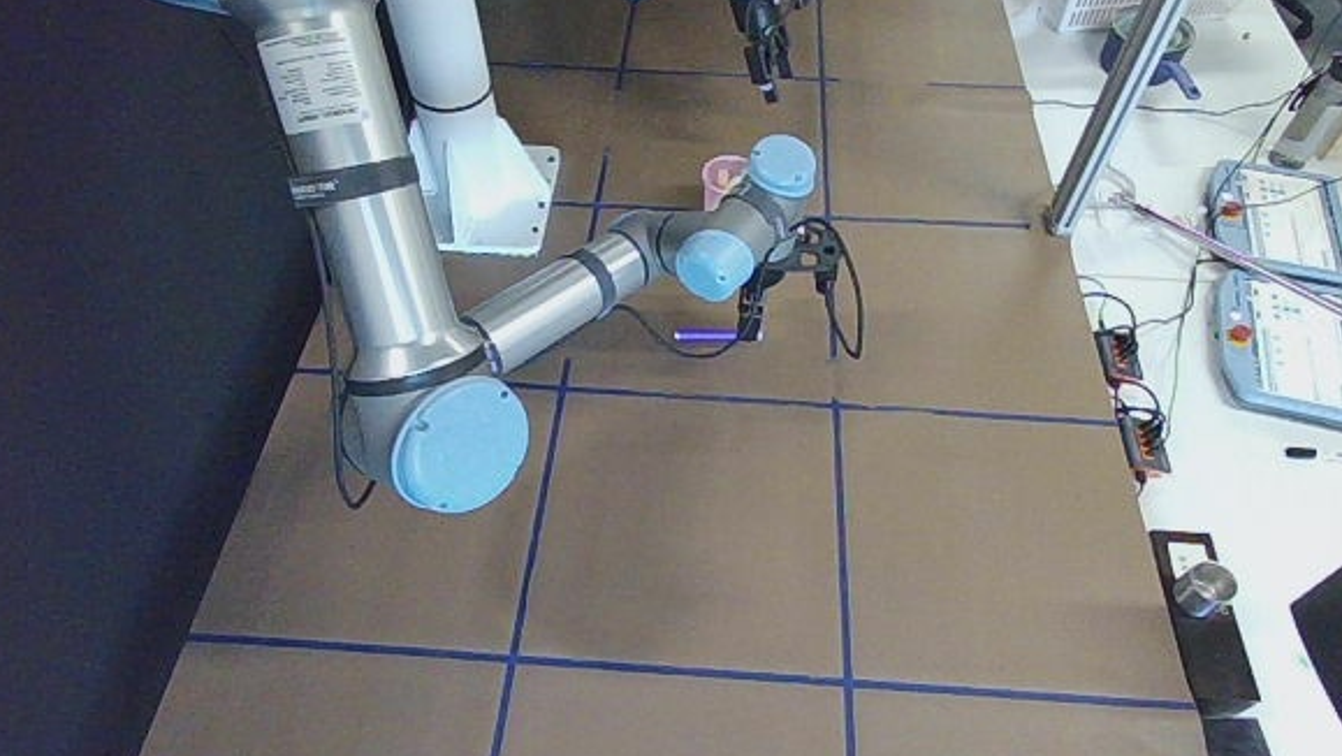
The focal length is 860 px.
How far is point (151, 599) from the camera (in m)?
1.12
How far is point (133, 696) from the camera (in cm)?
110.0
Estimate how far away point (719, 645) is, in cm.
103.2
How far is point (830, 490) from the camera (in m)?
1.16
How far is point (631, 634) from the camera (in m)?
1.04
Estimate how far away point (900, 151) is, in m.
1.57
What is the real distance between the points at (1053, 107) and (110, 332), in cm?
176.2
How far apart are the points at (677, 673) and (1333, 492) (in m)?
1.03
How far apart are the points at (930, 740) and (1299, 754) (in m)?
0.49
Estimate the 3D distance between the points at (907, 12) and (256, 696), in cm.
177.3
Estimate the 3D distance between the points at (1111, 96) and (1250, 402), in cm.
53.4
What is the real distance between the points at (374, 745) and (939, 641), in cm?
67.1
